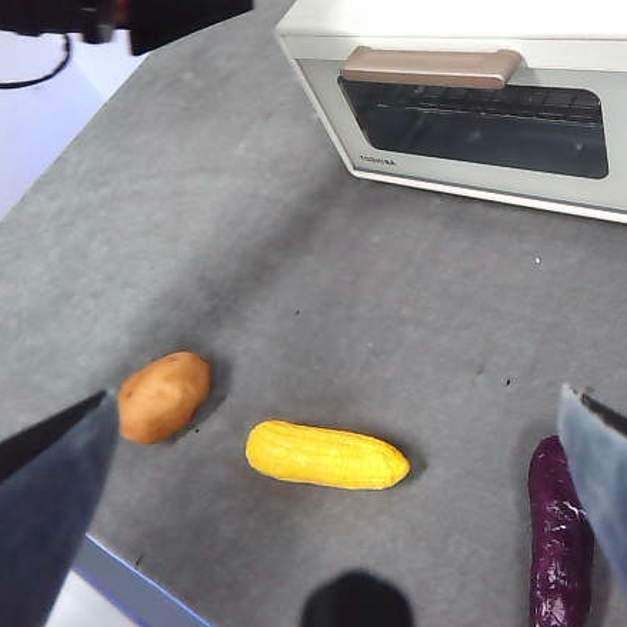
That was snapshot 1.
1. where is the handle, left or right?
right
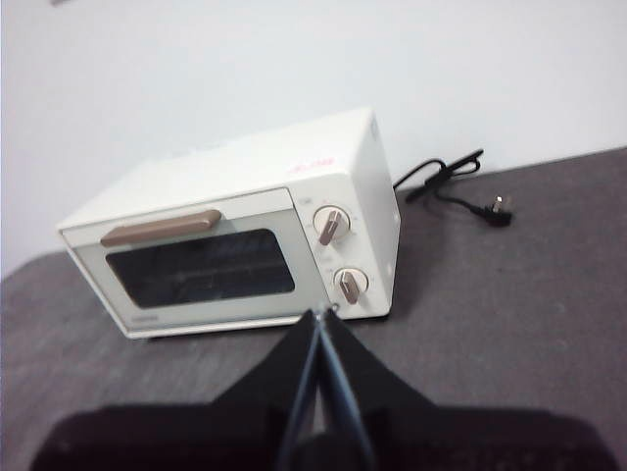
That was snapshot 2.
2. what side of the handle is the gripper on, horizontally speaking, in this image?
right
